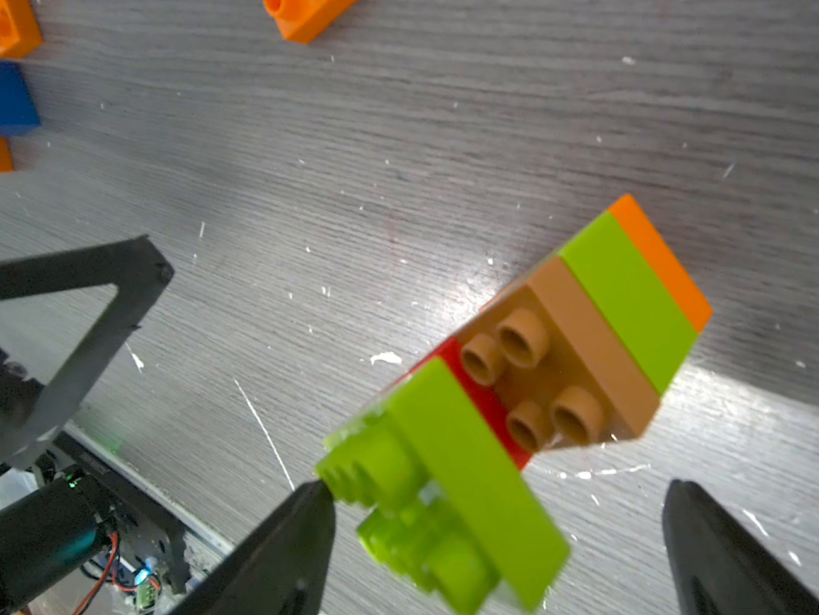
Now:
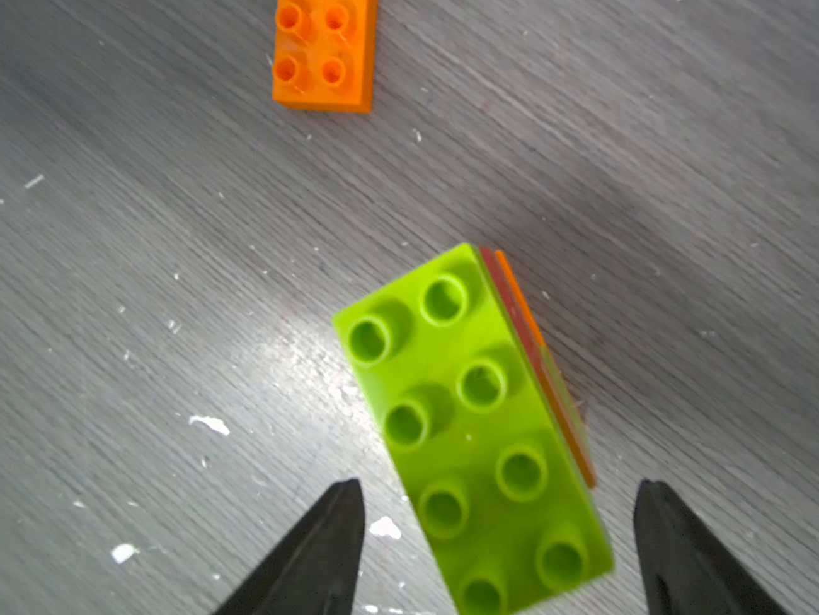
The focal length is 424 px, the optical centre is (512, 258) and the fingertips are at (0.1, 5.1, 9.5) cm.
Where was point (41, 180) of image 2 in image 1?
[204, 226]
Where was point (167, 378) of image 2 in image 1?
[342, 335]
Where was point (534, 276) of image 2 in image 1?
[605, 46]
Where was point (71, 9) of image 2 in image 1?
[153, 82]
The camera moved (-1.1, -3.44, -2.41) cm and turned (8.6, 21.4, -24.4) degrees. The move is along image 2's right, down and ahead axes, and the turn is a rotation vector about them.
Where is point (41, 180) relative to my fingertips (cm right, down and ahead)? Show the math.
In image 1: (204, 226)
Lens distortion: small
Without the rotation = (204, 226) rotated by (-8.6, -21.4, 24.4) degrees = (-71, 68)
Disparity in x = -71 - 41 = -112 px
Pixels from centre = -71 - 512 = -583 px
Depth = (focal length * move right - pixels from centre * move ahead) / disparity = (424 * (-1.1) - (-583) * (-2.41)) / (-112) = (-466.4 - 1405.03) / (-112) = -1871.43 / (-112) = 16.7 cm
Right of the camera: about -18.6 cm
Down from the camera: about -2.9 cm
From the fingertips = (right, down, depth) - fingertips = (-18.6, -2.9, 16.7) - (0.1, 5.1, 9.5) = (-18.7, -8.0, 7.2) cm
Between the fingers? no
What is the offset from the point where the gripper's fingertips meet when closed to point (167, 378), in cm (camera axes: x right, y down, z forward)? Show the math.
In image 1: (342, 335)
Lens distortion: small
Without the rotation = (342, 335) rotated by (-8.6, -21.4, 24.4) degrees = (67, 290)
Disparity in x = 67 - 167 = -100 px
Pixels from centre = 67 - 512 = -445 px
Depth = (focal length * move right - pixels from centre * move ahead) / disparity = (424 * (-1.1) - (-445) * (-2.41)) / (-100) = (-466.4 - 1072.45) / (-100) = -1538.85 / (-100) = 15.4 cm
Right of the camera: about -12.6 cm
Down from the camera: about 4.1 cm
From the fingertips = (right, down, depth) - fingertips = (-12.6, 4.1, 15.4) - (0.1, 5.1, 9.5) = (-12.7, -1.0, 5.9) cm
Between the fingers? no
